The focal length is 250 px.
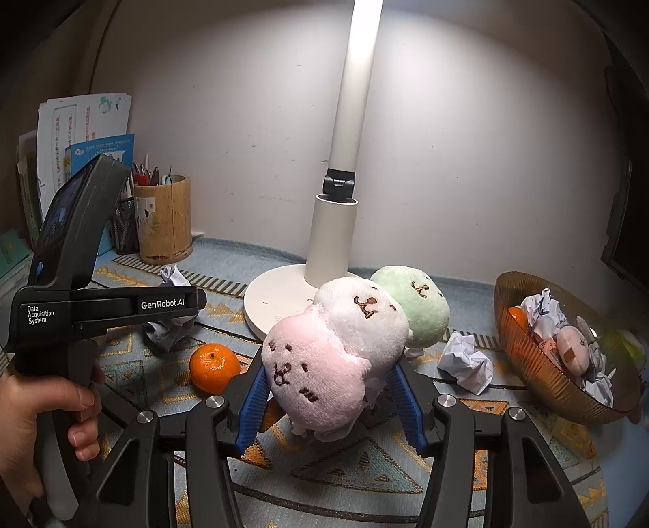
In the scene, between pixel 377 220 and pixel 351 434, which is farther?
pixel 377 220

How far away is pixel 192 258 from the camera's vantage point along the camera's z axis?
34.1 cm

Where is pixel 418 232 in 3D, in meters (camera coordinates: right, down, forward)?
(0.130, -0.077, 0.337)

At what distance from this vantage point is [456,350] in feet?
0.66

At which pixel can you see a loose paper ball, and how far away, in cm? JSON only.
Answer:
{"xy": [467, 362], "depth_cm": 19.1}

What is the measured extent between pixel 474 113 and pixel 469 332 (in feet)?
1.00

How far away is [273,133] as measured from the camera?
11.93 inches

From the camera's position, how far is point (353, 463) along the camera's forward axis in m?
0.14

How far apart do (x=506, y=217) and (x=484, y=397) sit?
26.4 centimetres

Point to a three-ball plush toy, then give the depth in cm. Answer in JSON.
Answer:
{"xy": [345, 337], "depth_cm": 9.7}

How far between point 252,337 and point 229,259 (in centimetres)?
16.8

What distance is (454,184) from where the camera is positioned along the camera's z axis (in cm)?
29.6

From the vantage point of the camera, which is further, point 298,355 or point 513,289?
point 513,289

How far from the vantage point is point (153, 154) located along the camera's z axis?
33.1 centimetres

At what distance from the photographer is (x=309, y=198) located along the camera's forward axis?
1.122 feet

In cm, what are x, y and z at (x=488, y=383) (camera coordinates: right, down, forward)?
(16.2, 9.9, 20.1)

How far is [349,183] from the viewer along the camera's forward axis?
0.855 ft

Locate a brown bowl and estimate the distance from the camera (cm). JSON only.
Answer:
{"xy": [527, 353], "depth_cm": 17.2}

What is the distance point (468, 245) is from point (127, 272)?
0.51 meters

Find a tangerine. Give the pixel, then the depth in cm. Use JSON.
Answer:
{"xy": [214, 368], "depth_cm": 15.7}

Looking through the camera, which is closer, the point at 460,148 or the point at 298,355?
the point at 298,355
